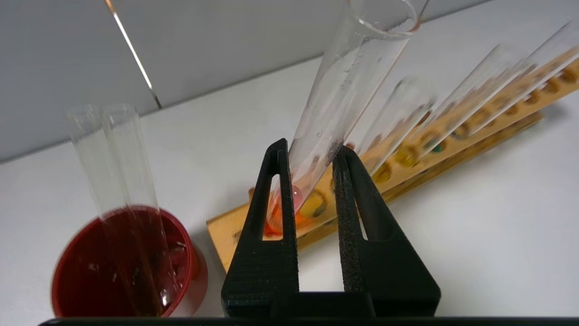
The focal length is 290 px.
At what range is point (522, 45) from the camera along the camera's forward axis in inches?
17.98

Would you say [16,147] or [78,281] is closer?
[78,281]

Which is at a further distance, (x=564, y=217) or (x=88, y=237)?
(x=564, y=217)

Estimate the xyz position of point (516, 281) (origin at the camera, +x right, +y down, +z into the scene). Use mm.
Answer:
(220, 116, 276)

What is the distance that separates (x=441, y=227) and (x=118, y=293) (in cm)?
30.2

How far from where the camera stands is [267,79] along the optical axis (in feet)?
1.24

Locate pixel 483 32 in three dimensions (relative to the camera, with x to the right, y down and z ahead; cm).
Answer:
(31.6, -20.6, 46.4)

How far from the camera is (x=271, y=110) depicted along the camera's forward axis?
1.162 feet

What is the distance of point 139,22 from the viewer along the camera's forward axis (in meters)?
0.26

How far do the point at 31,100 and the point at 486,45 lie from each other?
589 millimetres

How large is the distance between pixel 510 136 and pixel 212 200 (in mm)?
364

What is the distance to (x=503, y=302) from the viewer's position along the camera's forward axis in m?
0.27

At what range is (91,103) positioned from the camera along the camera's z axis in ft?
0.99

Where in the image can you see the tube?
(348,86)

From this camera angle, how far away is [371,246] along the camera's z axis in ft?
0.26

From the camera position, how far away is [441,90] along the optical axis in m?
0.39

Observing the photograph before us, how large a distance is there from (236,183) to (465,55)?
390mm

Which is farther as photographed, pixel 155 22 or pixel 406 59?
pixel 406 59
